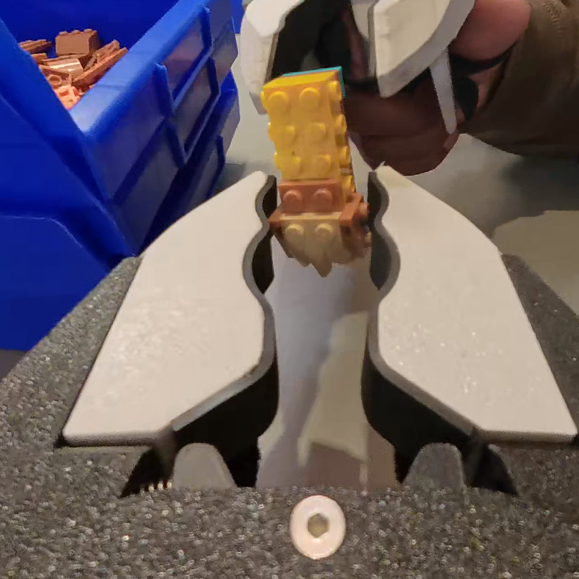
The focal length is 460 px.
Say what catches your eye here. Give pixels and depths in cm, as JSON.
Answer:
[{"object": "grey table", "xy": [548, 256], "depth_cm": 28.0}, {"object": "small brick assembly", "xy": [308, 130], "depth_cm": 10.6}]

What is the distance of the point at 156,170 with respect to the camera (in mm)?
191

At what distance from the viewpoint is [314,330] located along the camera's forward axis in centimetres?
24.9

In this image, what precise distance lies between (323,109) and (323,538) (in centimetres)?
8.4

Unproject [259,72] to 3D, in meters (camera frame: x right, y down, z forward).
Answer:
(-0.008, -0.062, 0.123)

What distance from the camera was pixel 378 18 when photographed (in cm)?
10.9

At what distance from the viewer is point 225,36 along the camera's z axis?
0.267 metres

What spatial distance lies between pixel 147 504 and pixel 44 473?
17 millimetres

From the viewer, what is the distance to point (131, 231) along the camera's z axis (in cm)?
17.2

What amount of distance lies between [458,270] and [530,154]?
0.308 metres

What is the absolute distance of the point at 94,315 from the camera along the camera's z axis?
8.5 cm

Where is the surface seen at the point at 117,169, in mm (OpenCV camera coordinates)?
(-58, -43, 158)

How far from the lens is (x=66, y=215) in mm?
161

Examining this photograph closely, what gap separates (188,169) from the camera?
0.254m
